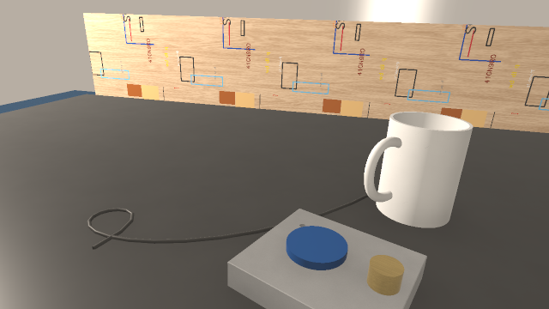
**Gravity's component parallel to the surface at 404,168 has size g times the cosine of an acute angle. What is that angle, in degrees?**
0

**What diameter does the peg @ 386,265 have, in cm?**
2.3

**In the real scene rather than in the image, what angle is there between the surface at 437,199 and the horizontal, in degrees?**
90

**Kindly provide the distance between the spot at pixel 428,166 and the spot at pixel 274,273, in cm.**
18.6

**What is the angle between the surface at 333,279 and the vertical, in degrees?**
90

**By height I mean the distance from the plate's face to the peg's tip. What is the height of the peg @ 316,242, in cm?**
0.7

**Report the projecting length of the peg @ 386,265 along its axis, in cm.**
1.6

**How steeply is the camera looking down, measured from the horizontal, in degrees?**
21

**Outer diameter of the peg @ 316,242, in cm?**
4.9

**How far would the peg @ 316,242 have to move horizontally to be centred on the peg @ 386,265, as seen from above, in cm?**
5.6

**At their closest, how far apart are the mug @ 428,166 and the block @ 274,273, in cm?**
5.4

